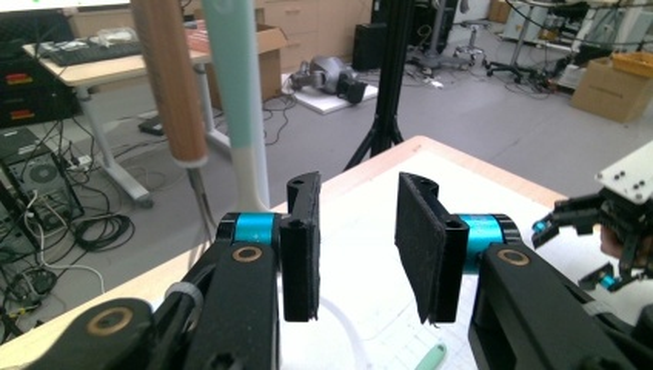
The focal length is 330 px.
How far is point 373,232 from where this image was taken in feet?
1.850

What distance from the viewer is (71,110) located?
7.258 feet

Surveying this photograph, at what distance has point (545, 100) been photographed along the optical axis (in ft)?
9.355

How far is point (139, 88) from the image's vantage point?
1.988 m

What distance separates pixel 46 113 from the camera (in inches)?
84.06

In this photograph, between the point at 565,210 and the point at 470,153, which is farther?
the point at 470,153

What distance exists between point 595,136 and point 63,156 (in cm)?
338.2

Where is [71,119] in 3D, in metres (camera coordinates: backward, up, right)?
(-2.203, 0.425, -1.693)

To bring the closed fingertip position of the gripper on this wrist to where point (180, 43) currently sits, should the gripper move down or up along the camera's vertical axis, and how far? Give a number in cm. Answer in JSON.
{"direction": "up", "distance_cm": 6.9}

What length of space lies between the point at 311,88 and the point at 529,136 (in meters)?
1.627

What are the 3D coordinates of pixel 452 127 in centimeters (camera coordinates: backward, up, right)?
(-235.4, 39.7, 89.5)

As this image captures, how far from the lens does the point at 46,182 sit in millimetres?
1307

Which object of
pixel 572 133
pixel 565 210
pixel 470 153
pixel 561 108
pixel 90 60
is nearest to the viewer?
pixel 565 210

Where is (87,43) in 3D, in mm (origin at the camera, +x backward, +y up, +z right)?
(-1358, 573, -981)

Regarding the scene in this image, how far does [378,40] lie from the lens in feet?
10.470

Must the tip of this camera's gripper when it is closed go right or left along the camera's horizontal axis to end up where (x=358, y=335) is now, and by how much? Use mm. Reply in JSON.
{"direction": "right", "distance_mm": 29}

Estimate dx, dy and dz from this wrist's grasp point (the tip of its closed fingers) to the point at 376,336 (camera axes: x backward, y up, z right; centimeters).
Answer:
(-30.0, -18.4, 5.3)

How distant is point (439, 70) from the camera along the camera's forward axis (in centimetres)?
342.3

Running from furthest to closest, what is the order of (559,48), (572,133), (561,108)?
(559,48) > (561,108) > (572,133)

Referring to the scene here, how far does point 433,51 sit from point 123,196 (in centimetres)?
323.5

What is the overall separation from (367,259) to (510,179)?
0.427 meters

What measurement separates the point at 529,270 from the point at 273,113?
2431 millimetres

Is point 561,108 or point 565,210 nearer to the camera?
point 565,210

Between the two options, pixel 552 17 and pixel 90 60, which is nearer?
pixel 90 60

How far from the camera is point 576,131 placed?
2384mm

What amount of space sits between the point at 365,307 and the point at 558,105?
3116 mm

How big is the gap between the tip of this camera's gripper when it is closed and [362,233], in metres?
0.458
